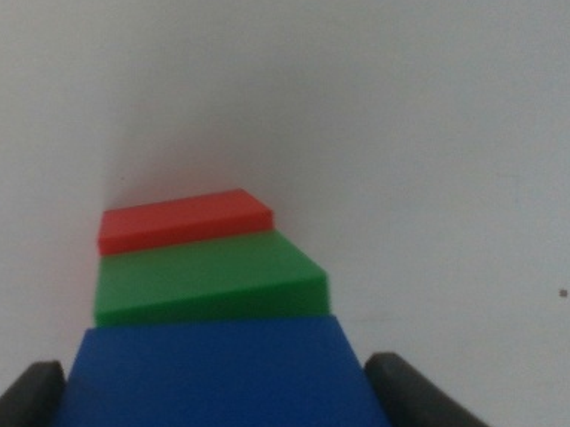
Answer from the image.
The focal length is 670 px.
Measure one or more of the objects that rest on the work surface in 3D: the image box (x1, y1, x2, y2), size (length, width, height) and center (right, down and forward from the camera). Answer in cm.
1. red block: [98, 189, 274, 256]; [5.6, 1.2, 3.0]; [-3.4, 0.1, 22.0] cm

